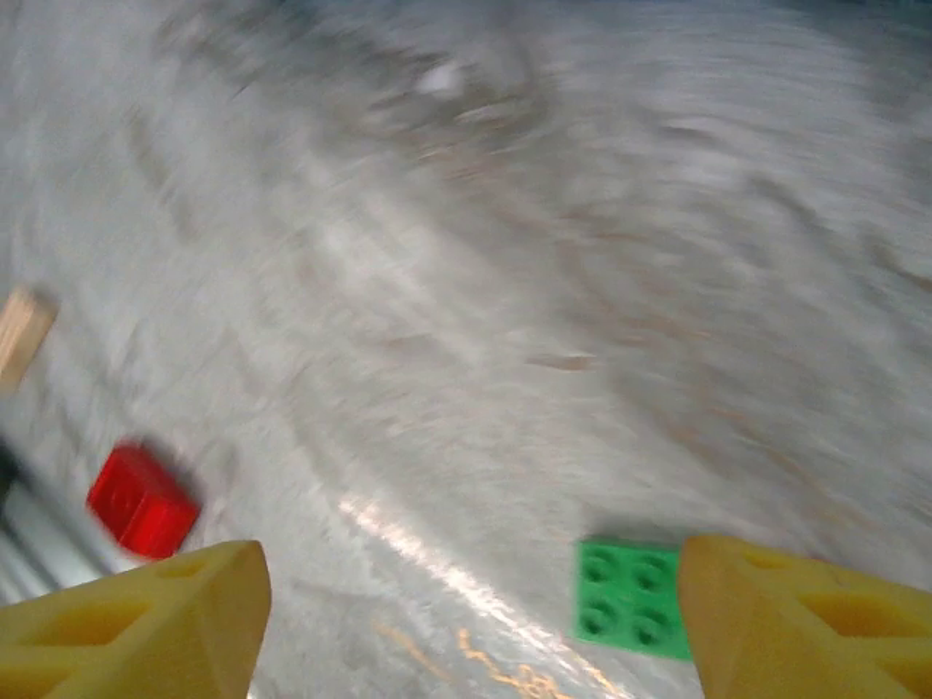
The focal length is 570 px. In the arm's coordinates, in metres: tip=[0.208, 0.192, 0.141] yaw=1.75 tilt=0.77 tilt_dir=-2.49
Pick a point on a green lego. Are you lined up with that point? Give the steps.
Green lego: pixel (626, 581)
Spot straight below the gripper: (615, 517)
Error right in the image ~ 0.006 m
Error up in the image ~ -0.019 m
Image right, in the arm's axes = (cos(yaw), sin(yaw)) = (cos(1.75), sin(1.75)) = (-0.178, 0.984)
Image up, in the arm's axes = (-sin(yaw), cos(yaw)) = (-0.984, -0.178)
Move = error right * image right + error up * image up = 0.006 * (-0.178, 0.984) + (-0.019) * (-0.984, -0.178) = (0.018, 0.009) m
Target = tip + move = (0.208, 0.192) + (0.018, 0.009) = (0.226, 0.201) m
Distance to move = sqrt(0.018**2 + 0.009**2) = 0.02012 m
Lined up (within 0.02 m)? 0.02012 >= 0.02, so no
